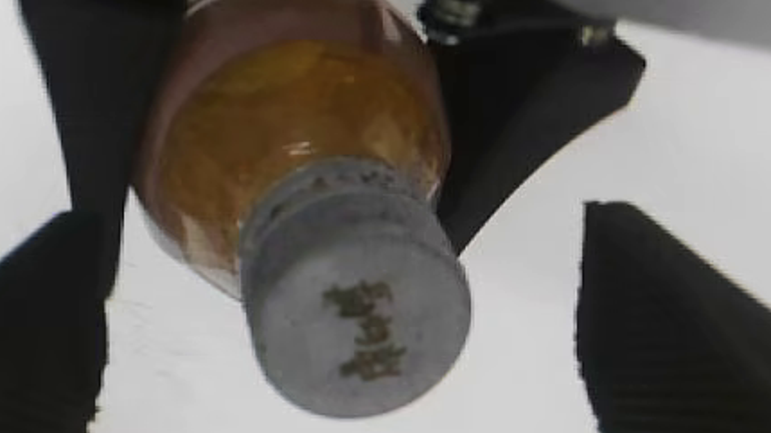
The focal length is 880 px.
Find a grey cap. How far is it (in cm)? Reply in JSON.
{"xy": [356, 291], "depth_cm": 11.2}
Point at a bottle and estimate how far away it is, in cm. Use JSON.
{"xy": [295, 157], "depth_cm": 13.5}
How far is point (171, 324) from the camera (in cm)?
34.8
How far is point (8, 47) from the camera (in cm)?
30.3
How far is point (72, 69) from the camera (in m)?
0.130
